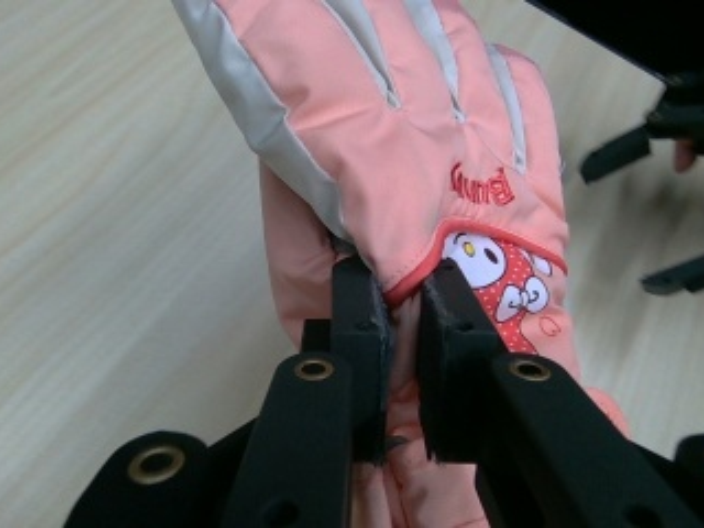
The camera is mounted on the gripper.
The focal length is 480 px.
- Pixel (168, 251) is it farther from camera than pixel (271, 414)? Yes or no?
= yes
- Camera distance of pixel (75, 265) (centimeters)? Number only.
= 23.2
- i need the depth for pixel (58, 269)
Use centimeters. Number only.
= 22.9
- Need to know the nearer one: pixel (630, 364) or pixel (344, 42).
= pixel (344, 42)
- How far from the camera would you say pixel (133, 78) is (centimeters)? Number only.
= 28.5
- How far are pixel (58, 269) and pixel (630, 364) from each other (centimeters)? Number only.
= 31.0
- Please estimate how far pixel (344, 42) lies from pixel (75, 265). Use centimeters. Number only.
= 19.4
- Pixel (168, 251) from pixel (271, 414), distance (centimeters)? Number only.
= 20.4
